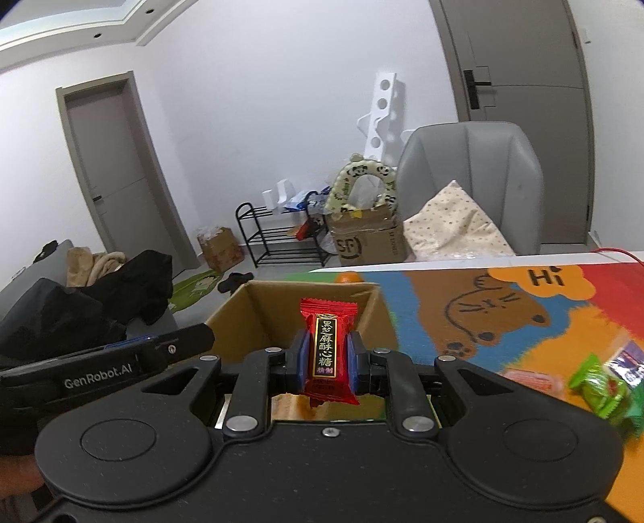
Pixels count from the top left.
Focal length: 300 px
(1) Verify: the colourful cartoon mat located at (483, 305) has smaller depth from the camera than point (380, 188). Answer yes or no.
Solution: yes
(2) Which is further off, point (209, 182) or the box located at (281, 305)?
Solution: point (209, 182)
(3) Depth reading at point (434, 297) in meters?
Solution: 0.39 metres
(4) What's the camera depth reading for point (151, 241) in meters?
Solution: 2.38 metres
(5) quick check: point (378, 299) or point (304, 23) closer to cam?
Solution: point (378, 299)
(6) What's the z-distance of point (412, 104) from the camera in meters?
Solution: 1.54 metres
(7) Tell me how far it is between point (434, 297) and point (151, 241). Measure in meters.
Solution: 2.67 metres
